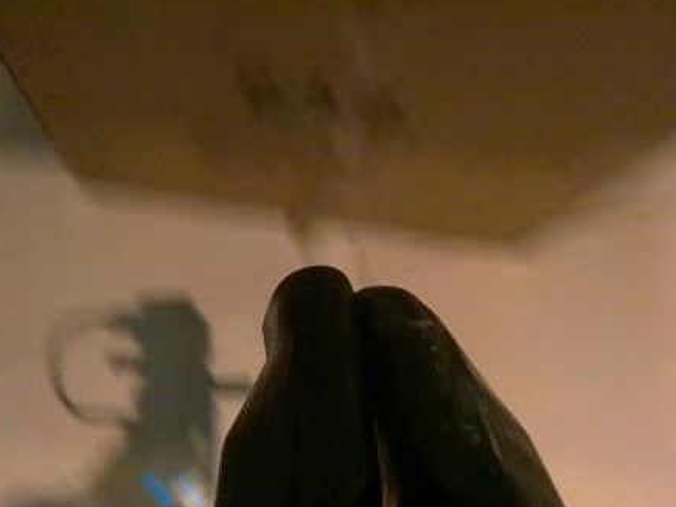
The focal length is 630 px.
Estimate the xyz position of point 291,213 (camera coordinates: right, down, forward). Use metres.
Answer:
(-0.050, -0.042, 0.669)

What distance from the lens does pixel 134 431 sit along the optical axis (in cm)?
60.3

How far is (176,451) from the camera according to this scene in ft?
1.978

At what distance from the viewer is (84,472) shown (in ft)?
1.926

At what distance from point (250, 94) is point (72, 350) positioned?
13.62 inches

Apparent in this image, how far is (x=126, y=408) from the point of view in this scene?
0.609m

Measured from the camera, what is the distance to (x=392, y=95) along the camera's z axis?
416 mm

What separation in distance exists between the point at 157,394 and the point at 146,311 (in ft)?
0.281

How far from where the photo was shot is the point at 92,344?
0.622 m

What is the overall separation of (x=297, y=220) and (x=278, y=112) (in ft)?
0.787

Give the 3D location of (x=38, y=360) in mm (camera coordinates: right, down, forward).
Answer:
(-299, 106, 610)

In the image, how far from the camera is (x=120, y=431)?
602mm

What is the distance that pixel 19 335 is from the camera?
2.017ft

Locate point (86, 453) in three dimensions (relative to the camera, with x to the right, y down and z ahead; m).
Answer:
(-0.244, 0.193, 0.592)

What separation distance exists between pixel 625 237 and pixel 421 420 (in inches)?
32.37

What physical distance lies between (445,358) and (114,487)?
1.975 feet

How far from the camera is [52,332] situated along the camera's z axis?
62.0 centimetres

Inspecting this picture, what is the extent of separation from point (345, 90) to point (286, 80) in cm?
3.9
